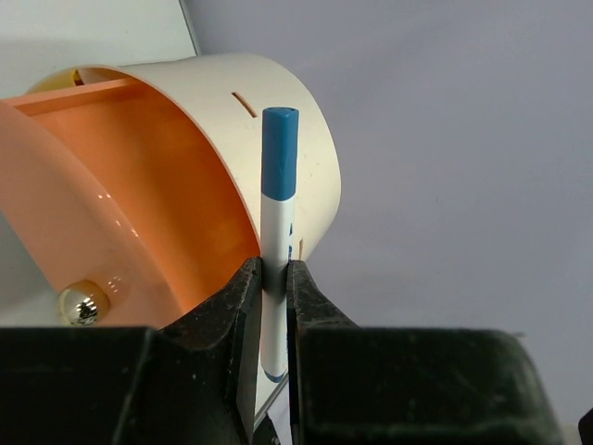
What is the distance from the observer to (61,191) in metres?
0.151

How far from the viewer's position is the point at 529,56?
438 millimetres

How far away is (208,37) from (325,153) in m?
0.414

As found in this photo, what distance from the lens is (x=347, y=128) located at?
1.844 ft

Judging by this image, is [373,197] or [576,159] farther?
[373,197]

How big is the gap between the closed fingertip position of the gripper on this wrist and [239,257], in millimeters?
129

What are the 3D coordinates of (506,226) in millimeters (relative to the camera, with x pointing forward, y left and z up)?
(512, -308, -1)

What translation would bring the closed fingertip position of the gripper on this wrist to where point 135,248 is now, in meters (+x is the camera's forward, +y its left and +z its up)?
(0.003, 0.059, 0.007)

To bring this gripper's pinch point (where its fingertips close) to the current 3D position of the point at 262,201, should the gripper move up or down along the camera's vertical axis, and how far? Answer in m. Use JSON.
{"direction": "up", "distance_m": 0.026}

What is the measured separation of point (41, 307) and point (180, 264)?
0.616ft

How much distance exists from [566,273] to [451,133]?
0.249m

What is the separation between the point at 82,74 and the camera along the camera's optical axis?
0.220m

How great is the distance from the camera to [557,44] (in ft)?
1.389

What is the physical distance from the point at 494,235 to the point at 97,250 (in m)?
0.528

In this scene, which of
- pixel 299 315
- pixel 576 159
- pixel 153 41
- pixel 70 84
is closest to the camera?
pixel 299 315

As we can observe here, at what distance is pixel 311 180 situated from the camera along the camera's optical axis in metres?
0.293

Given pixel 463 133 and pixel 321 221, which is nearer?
pixel 321 221

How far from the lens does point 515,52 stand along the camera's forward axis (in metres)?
0.443

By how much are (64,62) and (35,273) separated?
0.737 ft

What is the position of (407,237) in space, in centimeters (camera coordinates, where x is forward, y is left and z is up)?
(58.3, -18.9, -1.9)

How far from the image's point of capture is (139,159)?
235 mm

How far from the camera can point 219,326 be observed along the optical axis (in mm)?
79

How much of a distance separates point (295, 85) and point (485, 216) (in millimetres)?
359

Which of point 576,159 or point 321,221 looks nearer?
point 321,221

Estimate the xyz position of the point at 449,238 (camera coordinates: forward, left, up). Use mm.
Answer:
(553, -245, -19)

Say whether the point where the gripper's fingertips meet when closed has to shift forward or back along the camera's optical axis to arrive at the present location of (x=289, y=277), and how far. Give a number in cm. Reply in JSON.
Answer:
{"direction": "back", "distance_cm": 2.8}

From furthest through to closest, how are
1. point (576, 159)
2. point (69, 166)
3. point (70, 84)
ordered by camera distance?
1. point (576, 159)
2. point (70, 84)
3. point (69, 166)
